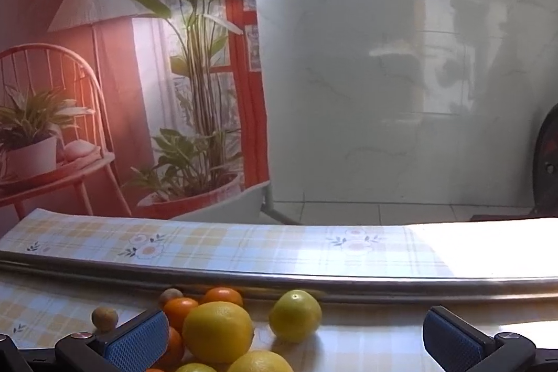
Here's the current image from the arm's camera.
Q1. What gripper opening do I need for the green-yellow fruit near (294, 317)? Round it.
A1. Somewhere near 2 in.

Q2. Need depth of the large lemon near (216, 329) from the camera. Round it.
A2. It's 12 in away.

